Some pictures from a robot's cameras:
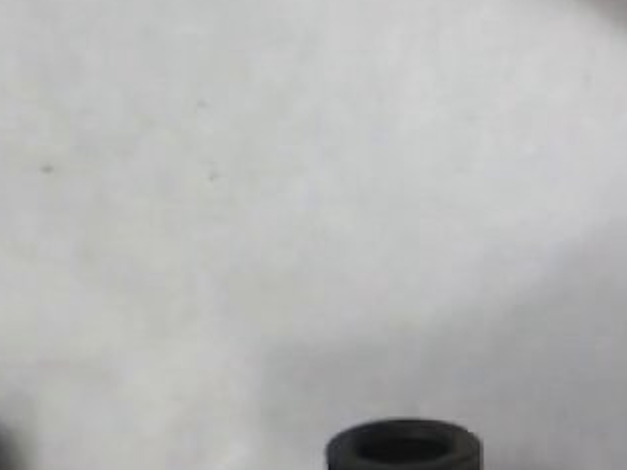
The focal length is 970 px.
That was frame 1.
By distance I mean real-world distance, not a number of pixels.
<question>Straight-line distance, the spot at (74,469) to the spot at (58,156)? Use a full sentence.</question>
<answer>A string stretched from the spot at (74,469) to the spot at (58,156) would measure 5.9 centimeters.</answer>
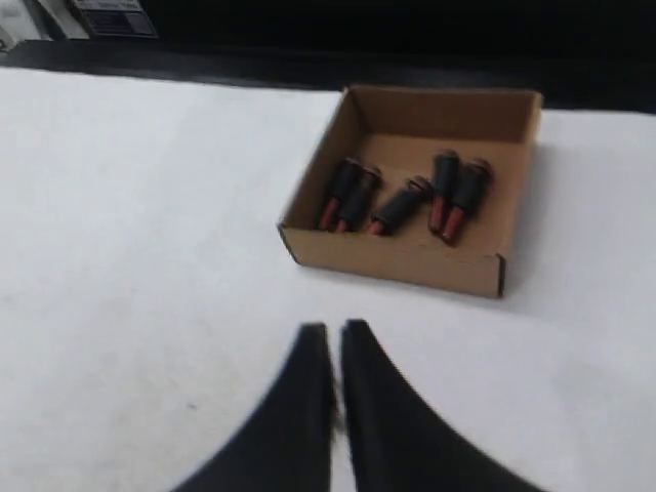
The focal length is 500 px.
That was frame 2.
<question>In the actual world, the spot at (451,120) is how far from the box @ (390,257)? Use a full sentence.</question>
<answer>The actual distance between the spot at (451,120) and the box @ (390,257) is close to 15.7 centimeters.</answer>
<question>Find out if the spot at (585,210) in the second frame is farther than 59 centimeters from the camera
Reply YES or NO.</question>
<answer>NO</answer>
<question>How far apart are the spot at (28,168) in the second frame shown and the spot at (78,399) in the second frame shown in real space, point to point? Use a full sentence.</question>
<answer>The distance of the spot at (28,168) in the second frame shown from the spot at (78,399) in the second frame shown is about 32.2 centimeters.</answer>
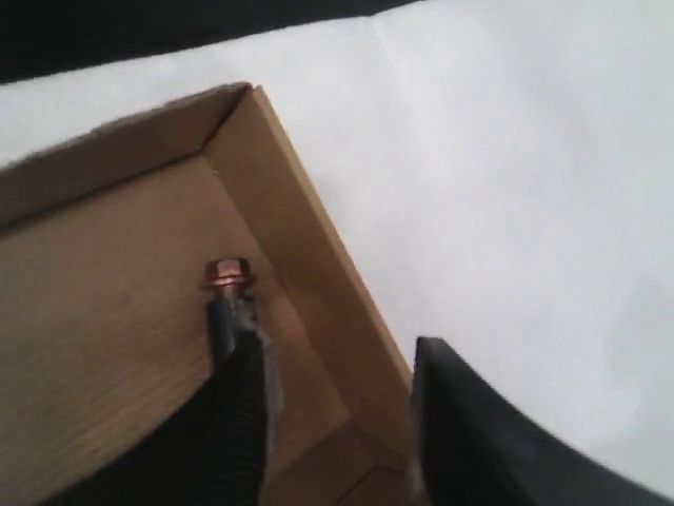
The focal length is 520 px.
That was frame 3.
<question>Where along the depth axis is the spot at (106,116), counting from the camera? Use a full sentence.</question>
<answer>The estimated depth of the spot at (106,116) from the camera is 21.7 centimeters.</answer>
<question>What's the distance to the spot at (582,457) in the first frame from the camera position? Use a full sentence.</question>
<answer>Relative to the camera, the spot at (582,457) in the first frame sits at a depth of 17.1 centimeters.</answer>
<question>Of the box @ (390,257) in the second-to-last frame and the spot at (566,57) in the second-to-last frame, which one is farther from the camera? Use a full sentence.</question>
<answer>Ranking the spot at (566,57) in the second-to-last frame and the box @ (390,257) in the second-to-last frame by depth, the farther comes out as the spot at (566,57) in the second-to-last frame.</answer>
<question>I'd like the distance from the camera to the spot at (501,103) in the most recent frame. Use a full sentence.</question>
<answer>Along the camera's viewing axis, the spot at (501,103) in the most recent frame is 31.4 centimeters out.</answer>
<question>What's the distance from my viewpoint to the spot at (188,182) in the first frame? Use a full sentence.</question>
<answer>Relative to the camera, the spot at (188,182) in the first frame sits at a depth of 18.0 centimeters.</answer>
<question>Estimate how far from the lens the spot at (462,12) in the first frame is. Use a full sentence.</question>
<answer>The spot at (462,12) in the first frame lies at roughly 16.8 centimeters from the camera.</answer>
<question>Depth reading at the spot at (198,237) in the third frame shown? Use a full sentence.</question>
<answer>The spot at (198,237) in the third frame shown sits 22.3 centimeters from the camera.</answer>
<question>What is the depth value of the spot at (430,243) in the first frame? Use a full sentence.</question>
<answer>Along the camera's viewing axis, the spot at (430,243) in the first frame is 17.3 centimeters out.</answer>
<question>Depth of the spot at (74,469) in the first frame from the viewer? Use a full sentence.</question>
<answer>The spot at (74,469) in the first frame has a depth from the camera of 19.0 centimeters.</answer>
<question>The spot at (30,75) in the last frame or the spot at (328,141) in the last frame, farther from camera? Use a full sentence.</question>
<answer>Of the spot at (30,75) in the last frame and the spot at (328,141) in the last frame, the one sitting further away is the spot at (328,141) in the last frame.</answer>
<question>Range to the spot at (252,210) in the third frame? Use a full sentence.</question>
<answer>Judging by eye, the spot at (252,210) in the third frame is 22.1 centimeters from the camera.</answer>
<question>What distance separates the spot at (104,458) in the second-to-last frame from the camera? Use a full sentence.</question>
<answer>From where the picture was taken, the spot at (104,458) in the second-to-last frame is about 32.4 centimeters away.</answer>
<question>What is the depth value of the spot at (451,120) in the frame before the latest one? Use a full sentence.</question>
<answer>In camera coordinates, the spot at (451,120) in the frame before the latest one has a depth of 44.2 centimeters.</answer>
